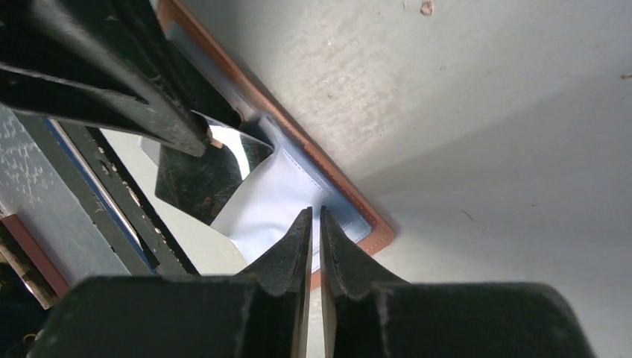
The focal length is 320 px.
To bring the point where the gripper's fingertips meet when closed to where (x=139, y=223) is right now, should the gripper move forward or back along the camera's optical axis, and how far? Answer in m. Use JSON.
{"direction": "forward", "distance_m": 0.137}

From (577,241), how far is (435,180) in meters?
0.048

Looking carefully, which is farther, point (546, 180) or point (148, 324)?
point (546, 180)

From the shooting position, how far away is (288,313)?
45 millimetres

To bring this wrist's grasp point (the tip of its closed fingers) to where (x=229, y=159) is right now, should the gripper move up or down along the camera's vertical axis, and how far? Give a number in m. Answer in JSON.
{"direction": "up", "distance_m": 0.027}

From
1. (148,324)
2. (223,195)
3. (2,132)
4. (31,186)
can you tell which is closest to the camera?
(148,324)

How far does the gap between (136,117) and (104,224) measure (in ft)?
0.809

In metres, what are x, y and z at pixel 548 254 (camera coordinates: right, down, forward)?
(0.081, 0.026, 0.111)

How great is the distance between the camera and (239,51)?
0.144 meters

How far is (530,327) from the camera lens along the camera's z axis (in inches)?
1.18

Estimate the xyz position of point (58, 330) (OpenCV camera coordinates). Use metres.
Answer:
(-0.024, 0.014, 0.030)

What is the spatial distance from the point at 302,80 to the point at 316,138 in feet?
0.083

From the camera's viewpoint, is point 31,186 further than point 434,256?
Yes

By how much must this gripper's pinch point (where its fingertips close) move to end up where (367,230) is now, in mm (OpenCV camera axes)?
(23, 6, -3)

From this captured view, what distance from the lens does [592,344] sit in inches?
4.61

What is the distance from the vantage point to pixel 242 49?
0.143 meters

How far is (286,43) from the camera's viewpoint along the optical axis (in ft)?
0.426

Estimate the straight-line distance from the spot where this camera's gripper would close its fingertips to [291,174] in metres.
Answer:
0.023

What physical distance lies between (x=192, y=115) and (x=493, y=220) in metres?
0.130

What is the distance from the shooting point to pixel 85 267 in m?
0.449

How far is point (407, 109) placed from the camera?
0.116 m

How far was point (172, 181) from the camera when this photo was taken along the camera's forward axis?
183mm

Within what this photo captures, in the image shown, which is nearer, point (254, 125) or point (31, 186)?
point (254, 125)

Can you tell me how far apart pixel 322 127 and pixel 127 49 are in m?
0.077

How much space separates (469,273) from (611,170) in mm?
61

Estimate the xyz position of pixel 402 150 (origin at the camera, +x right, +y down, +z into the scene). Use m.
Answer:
(0.032, -0.011, 0.123)

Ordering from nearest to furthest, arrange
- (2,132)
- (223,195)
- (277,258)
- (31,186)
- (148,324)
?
(148,324), (277,258), (223,195), (2,132), (31,186)
